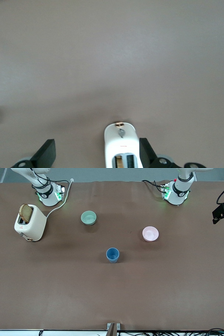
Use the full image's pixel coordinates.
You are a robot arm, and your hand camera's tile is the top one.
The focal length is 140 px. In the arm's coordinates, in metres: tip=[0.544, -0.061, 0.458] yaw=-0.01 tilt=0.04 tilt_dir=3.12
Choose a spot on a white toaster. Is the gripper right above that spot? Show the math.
White toaster: pixel (120, 149)
Where the gripper would land: (108, 90)
Error right in the picture ~ 0.045 m
Error up in the picture ~ -0.178 m
Picture right, in the arm's axes = (cos(yaw), sin(yaw)) = (cos(-0.01), sin(-0.01)) = (1.000, -0.010)
Picture up, in the arm's axes = (-sin(yaw), cos(yaw)) = (0.010, 1.000)
Move = error right * picture right + error up * picture up = 0.045 * (1.000, -0.010) + (-0.178) * (0.010, 1.000) = (0.043, -0.178) m
Goal = tip + move = (0.544, -0.061) + (0.043, -0.178) = (0.587, -0.239) m
Length of the move = sqrt(0.043**2 + (-0.178)**2) = 0.183 m
Lined up (within 0.02 m)? 0.183 >= 0.02, so no
